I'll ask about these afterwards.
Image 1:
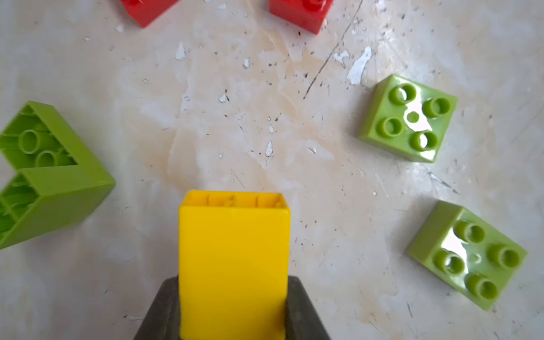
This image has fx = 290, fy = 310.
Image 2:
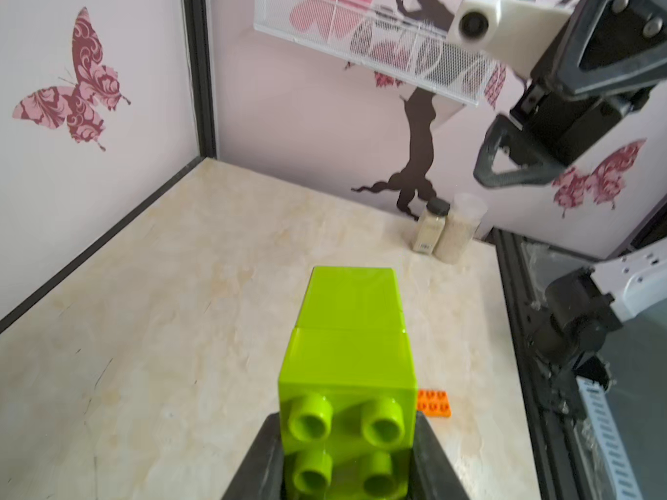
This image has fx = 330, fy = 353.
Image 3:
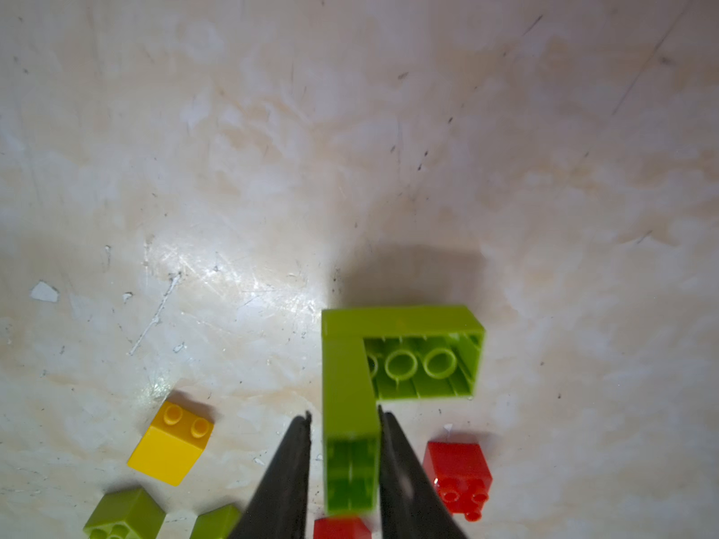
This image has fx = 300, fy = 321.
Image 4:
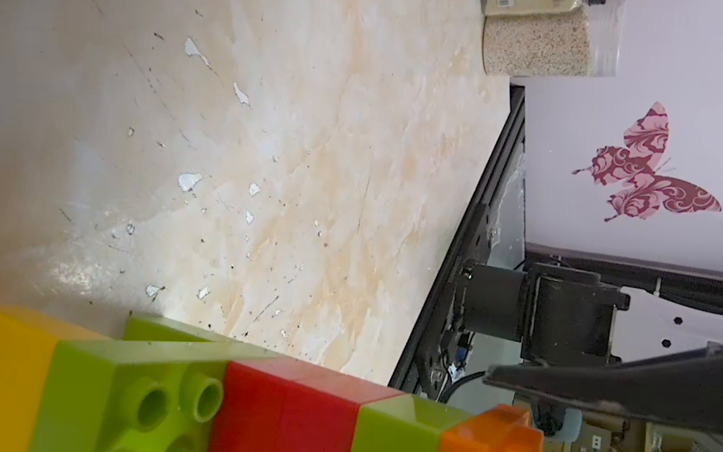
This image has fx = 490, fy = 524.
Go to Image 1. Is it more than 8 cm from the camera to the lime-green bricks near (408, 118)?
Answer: Yep
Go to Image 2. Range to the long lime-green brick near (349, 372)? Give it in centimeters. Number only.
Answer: 8
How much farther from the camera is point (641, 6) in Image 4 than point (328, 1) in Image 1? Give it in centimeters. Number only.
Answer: 41
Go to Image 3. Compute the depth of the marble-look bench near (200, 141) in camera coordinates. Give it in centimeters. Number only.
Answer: 11
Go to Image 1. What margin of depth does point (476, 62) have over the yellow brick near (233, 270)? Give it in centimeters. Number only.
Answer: 8
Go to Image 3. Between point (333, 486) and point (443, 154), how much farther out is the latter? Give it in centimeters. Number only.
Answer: 3
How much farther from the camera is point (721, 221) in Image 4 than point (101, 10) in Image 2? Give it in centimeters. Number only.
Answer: 18
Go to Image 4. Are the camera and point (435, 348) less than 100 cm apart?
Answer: Yep
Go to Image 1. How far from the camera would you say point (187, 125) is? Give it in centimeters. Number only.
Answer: 17
